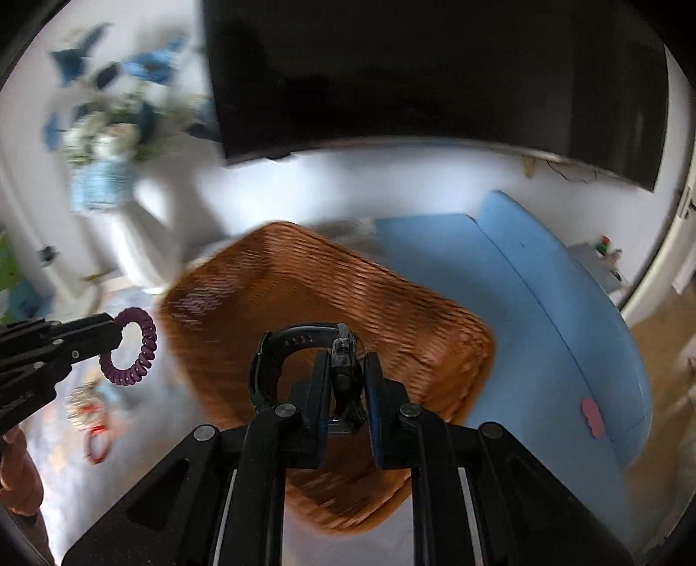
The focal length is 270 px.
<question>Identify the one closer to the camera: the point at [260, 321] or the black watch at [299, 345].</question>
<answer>Depth-wise, of the point at [260, 321] and the black watch at [299, 345], the nearer is the black watch at [299, 345].</answer>
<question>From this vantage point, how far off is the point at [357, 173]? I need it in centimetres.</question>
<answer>The distance between the lens and the point at [357, 173] is 36.3 centimetres.</answer>
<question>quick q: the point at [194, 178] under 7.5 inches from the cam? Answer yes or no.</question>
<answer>no</answer>
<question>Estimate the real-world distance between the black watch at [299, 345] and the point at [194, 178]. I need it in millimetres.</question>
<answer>The Euclidean distance from the black watch at [299, 345] to the point at [194, 178] measures 328 millimetres.</answer>
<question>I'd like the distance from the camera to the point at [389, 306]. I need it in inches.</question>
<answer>Along the camera's viewing axis, the point at [389, 306] is 9.7 inches out.</answer>
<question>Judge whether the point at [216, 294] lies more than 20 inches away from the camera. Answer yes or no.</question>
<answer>no</answer>
